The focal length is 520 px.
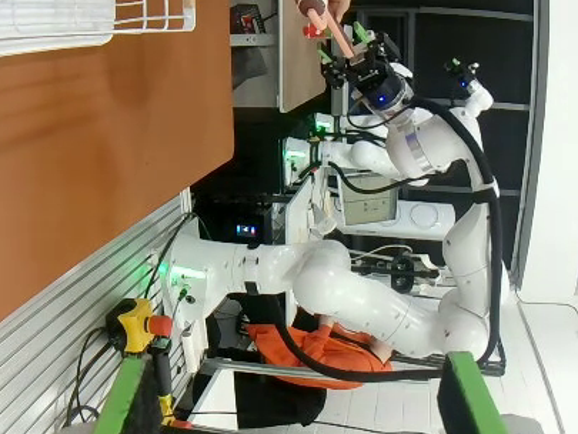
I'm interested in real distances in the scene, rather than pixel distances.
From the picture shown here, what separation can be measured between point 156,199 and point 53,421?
1.322ft

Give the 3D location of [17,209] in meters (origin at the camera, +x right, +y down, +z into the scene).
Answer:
(-0.294, -0.009, 0.509)

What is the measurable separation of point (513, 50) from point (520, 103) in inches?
17.55

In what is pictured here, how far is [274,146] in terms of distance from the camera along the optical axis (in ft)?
6.805

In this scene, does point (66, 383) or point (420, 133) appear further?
point (420, 133)

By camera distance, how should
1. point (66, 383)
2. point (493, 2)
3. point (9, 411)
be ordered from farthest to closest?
point (493, 2)
point (66, 383)
point (9, 411)

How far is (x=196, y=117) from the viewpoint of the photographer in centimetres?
100.5

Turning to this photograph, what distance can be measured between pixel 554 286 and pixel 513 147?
1.361 meters

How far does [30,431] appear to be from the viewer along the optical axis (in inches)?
24.93

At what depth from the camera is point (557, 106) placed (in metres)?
3.727

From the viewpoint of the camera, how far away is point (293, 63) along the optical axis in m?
2.143

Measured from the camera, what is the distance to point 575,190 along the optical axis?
155.30 inches

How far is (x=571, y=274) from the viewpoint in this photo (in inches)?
167.39

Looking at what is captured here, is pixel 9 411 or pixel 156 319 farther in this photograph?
pixel 156 319

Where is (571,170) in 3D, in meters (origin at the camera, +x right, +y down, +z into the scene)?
(2.367, -0.395, 3.890)

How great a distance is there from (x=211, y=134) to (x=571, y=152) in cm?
372.3

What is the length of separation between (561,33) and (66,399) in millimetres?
4125

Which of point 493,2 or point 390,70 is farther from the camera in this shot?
point 493,2

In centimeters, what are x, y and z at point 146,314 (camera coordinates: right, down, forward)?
(-25.9, 17.7, 90.4)

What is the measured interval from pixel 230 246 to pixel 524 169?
12.210 ft

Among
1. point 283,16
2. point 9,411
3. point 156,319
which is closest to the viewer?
point 9,411

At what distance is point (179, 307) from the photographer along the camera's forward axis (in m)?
1.118

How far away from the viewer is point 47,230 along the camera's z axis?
0.566 metres
